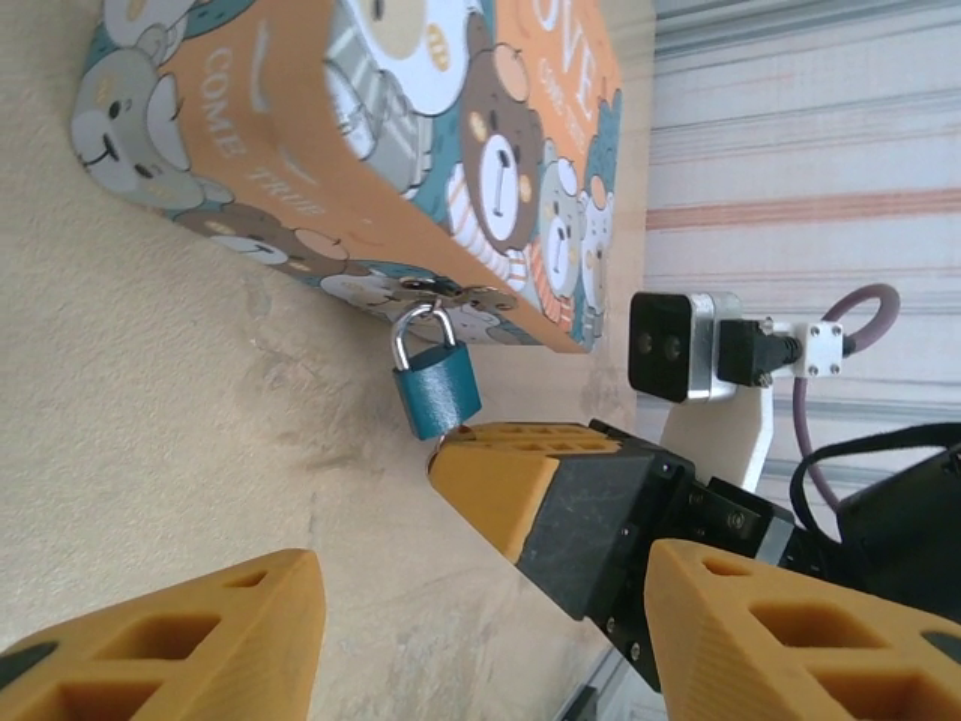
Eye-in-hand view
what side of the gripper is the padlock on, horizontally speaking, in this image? left
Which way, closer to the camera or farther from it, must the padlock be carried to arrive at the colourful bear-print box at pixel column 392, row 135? closer
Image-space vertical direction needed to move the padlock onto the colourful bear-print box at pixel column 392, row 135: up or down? up
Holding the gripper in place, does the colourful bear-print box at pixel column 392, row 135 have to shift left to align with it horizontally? no
